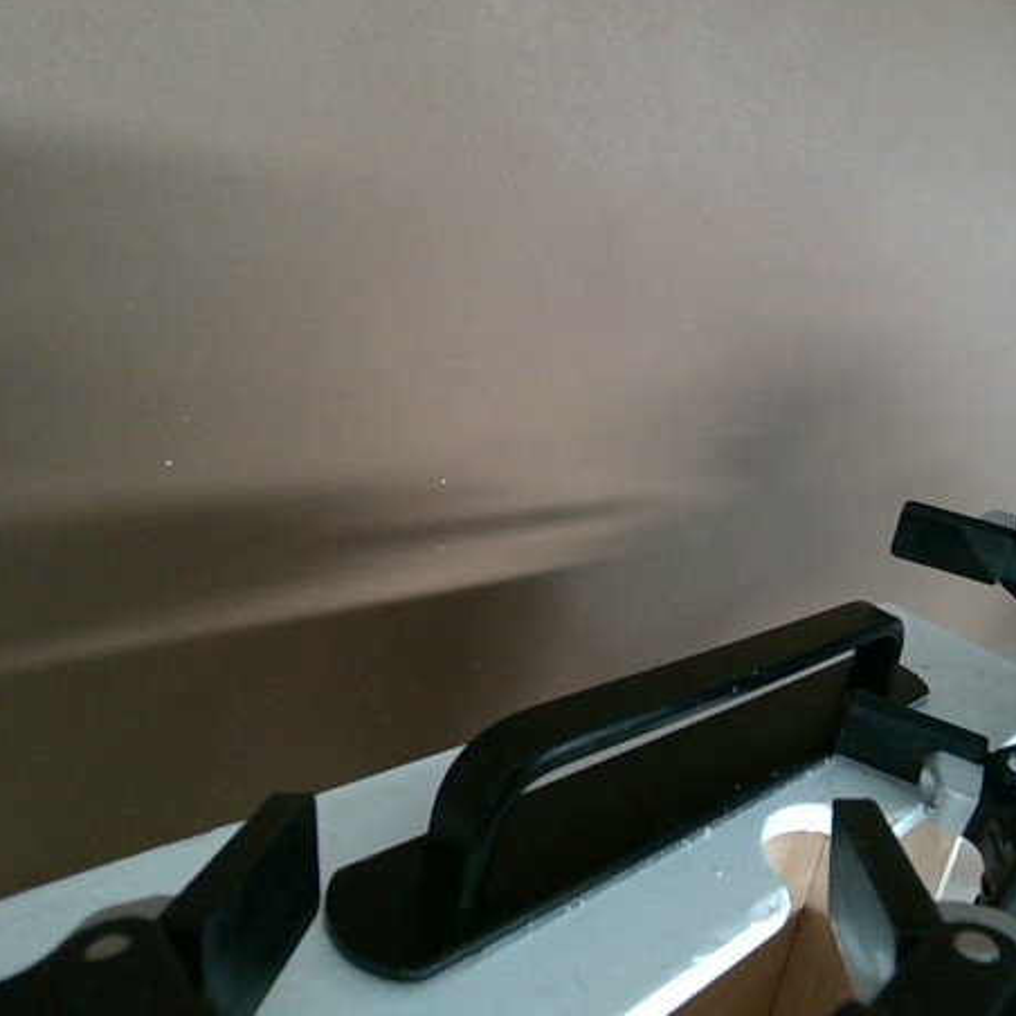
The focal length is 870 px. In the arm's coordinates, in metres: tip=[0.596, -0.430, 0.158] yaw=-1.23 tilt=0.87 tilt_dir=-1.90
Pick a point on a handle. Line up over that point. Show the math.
Handle: at (646, 727)
Spot straight below the gripper: (238, 487)
Gap right in the picture ≈ 0.038 m
Gap up in the picture ≈ -0.023 m
Picture right, in the arm's axes = (cos(yaw), sin(yaw)) = (cos(-1.23), sin(-1.23)) = (0.334, -0.942)
Picture up, in the arm's axes = (-sin(yaw), cos(yaw)) = (0.942, 0.334)
Move = gap right * picture right + gap up * picture up = 0.038 * (0.334, -0.942) + (-0.023) * (0.942, 0.334) = (-0.009, -0.043) m
Goal = tip + move = (0.596, -0.430) + (-0.009, -0.043) = (0.587, -0.473) m
Distance to move = sqrt((-0.009)^2 + (-0.043)^2) = 0.044 m
Lined up to begin with (within 0.02 m)? 0.044 >= 0.02, so no
